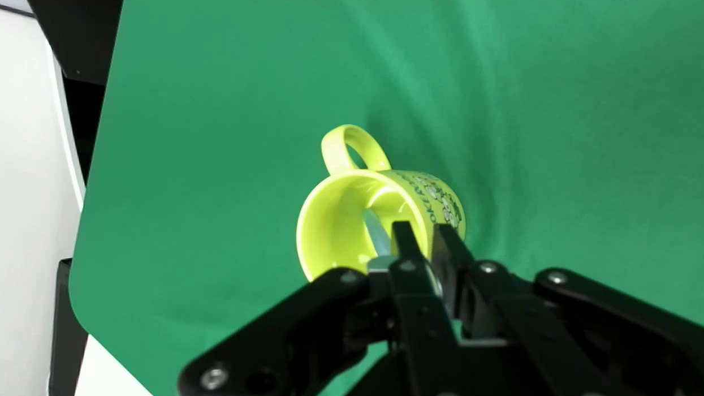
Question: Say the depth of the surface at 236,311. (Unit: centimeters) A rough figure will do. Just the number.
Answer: 41

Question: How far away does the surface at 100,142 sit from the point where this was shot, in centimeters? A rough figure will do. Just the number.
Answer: 51

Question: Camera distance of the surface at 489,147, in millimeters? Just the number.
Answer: 292

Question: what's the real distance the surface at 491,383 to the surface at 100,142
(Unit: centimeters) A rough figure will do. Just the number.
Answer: 55

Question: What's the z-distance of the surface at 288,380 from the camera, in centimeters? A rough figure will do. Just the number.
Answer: 9

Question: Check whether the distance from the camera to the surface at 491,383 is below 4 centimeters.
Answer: no

